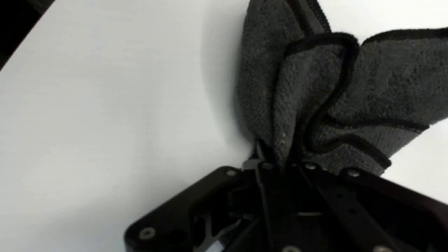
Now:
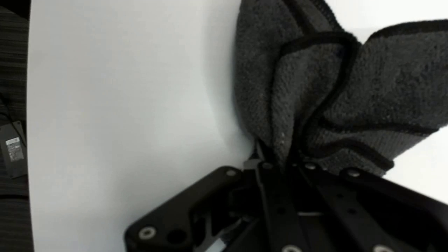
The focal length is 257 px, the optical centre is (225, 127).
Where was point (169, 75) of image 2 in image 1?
[61, 240]
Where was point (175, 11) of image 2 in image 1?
[100, 175]
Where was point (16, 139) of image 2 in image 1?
out of view
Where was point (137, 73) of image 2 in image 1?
[31, 225]
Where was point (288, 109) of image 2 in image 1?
moved
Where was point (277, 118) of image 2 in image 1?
moved
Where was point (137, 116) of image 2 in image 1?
out of view
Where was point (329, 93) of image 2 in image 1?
moved
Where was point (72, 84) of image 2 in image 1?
out of view
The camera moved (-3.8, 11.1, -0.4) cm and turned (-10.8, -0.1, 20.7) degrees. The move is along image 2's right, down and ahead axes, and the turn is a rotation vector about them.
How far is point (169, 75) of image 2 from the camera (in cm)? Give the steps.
Match in image 1: (61, 240)
Lens distortion: small
Without the rotation = (61, 240) rotated by (10.8, 0.1, -20.7) degrees = (113, 232)
Disparity in y = 232 - 75 = 157 px
Pixels from centre = 232 - 127 = 105 px
Depth = (focal length * move down - pixels from centre * move ahead) / disparity = (257 * 11.1 - 105 * (-0.4)) / 157 = (2852.7 - (-42)) / 157 = 2894.7 / 157 = 18.4 cm
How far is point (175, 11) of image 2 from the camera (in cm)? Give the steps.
Match in image 1: (100, 175)
Lens distortion: small
Without the rotation = (100, 175) rotated by (10.8, 0.1, -20.7) degrees = (120, 166)
Disparity in y = 166 - 11 = 155 px
Pixels from centre = 166 - 127 = 39 px
Depth = (focal length * move down - pixels from centre * move ahead) / disparity = (257 * 11.1 - 39 * (-0.4)) / 155 = (2852.7 - (-15.6)) / 155 = 2868.3 / 155 = 18.5 cm
